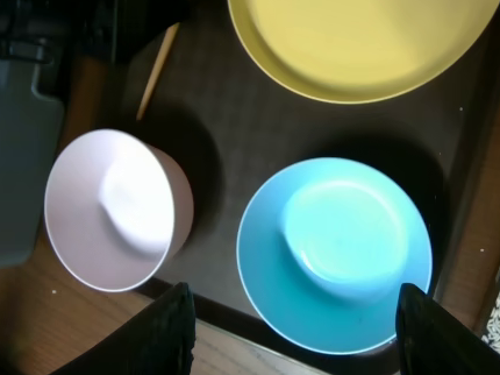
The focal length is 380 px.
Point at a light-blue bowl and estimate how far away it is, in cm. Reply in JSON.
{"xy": [334, 245], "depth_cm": 26.7}
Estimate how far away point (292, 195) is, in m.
0.259
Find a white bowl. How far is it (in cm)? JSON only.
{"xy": [120, 198], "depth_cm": 32.5}
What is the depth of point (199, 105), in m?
0.303
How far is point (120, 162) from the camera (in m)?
0.314
